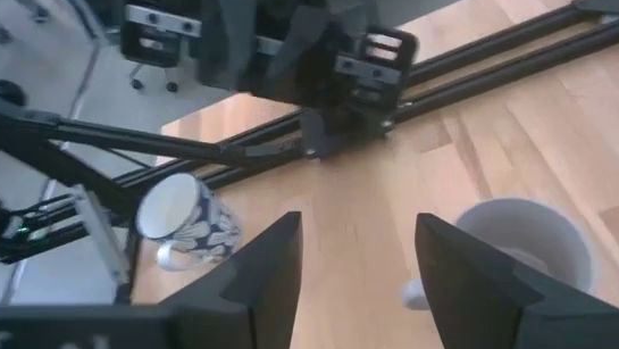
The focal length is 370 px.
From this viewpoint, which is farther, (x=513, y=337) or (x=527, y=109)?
(x=527, y=109)

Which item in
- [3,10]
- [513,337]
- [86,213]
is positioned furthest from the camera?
[3,10]

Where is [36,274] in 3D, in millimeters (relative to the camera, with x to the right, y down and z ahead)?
(-451, 166, 637)

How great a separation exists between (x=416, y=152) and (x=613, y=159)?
19.9 cm

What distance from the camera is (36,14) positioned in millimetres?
4111

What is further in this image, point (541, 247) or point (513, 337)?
point (541, 247)

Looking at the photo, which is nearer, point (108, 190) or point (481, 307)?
point (481, 307)

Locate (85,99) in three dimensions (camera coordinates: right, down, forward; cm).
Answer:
(-160.1, -53.8, 273.7)

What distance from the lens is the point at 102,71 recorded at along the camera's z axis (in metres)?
2.871

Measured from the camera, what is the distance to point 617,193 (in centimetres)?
33.9

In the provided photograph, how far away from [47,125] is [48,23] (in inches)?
178.90

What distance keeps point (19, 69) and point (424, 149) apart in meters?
4.324

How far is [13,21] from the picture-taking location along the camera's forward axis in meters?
4.180

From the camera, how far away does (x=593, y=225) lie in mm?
334

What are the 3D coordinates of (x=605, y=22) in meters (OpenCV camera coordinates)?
(0.350, -0.180, 0.420)

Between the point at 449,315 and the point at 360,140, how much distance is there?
41.7 cm

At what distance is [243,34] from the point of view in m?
0.212

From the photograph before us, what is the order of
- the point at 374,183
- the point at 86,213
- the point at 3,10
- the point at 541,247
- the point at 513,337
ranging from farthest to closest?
the point at 3,10 > the point at 86,213 > the point at 374,183 > the point at 541,247 > the point at 513,337

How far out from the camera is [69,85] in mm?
2964

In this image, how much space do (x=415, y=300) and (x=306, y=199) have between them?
0.220 metres

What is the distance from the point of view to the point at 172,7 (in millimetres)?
233

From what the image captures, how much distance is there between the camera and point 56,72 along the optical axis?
3208 mm

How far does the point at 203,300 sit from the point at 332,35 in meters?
0.201
